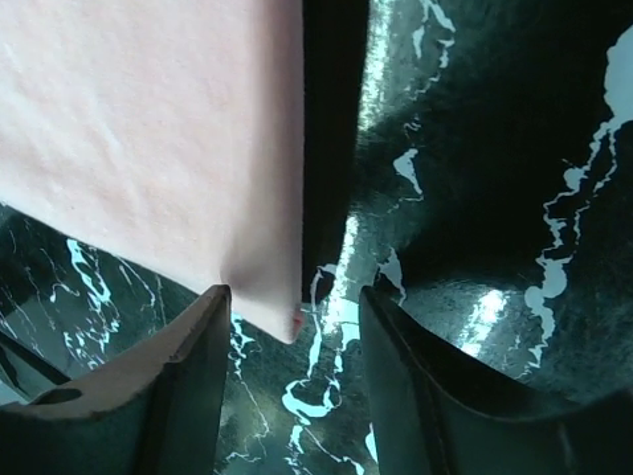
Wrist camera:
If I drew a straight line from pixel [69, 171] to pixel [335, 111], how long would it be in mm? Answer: I get 90 millimeters.
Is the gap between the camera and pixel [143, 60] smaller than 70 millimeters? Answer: Nope
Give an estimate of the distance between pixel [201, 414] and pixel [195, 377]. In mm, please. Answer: Somewhere around 12 millimeters.
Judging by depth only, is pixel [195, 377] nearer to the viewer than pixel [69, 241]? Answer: Yep
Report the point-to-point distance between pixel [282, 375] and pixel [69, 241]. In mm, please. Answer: 125 millimeters or so.
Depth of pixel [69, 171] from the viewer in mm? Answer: Depth: 159 millimeters.
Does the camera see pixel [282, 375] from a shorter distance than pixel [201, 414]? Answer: Nope
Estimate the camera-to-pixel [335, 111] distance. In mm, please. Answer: Around 122 millimeters.
